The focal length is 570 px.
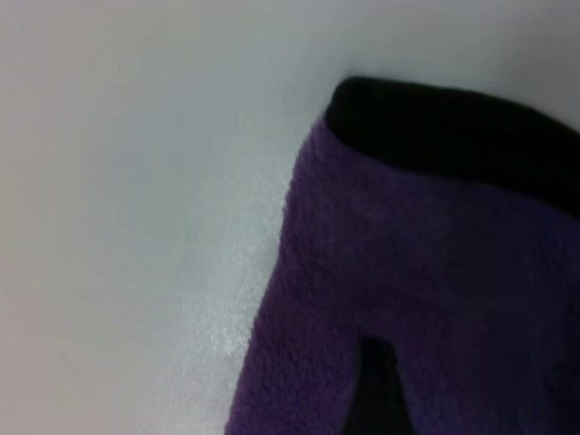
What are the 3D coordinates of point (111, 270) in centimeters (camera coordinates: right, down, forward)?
(-5.3, 1.6, 17.0)

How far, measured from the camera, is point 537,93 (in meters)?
0.16

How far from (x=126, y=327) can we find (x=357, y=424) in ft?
0.33

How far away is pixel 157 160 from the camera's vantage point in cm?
16.4

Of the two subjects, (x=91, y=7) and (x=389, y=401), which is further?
(x=91, y=7)

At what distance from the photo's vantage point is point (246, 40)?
0.16 metres

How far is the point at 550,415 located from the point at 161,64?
145mm

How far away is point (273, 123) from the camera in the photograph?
161 mm

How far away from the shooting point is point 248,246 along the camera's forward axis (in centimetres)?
16.7

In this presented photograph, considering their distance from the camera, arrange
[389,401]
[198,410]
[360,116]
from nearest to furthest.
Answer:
[389,401], [360,116], [198,410]

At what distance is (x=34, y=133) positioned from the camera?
0.541 ft

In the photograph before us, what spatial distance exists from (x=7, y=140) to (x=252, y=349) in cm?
9.4

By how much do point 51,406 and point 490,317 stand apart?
0.440 feet

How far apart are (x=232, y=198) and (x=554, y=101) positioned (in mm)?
92

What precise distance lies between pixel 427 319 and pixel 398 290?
0.01 metres

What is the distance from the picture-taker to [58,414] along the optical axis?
17.8cm

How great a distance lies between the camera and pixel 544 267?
15.4 centimetres

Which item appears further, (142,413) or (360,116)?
(142,413)

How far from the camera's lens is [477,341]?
158 millimetres

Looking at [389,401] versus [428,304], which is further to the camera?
[428,304]

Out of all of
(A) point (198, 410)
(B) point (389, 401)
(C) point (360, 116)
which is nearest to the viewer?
(B) point (389, 401)

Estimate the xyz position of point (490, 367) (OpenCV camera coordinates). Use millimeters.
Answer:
(55, 41, 158)

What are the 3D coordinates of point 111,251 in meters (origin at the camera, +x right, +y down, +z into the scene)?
(-0.053, 0.010, 0.169)
